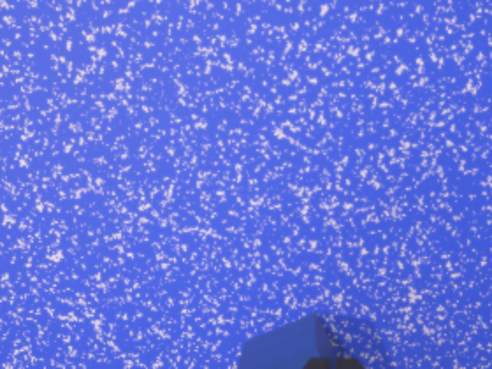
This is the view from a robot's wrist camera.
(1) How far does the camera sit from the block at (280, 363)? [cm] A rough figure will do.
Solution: It's about 17 cm away.
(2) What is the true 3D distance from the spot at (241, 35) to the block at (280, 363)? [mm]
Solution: It's about 100 mm.
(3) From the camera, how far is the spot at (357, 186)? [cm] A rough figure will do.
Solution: I'd say 19 cm.
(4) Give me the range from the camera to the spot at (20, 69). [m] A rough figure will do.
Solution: That's 0.19 m.
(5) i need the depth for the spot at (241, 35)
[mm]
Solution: Approximately 184 mm.
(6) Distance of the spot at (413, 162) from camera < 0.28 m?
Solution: Yes
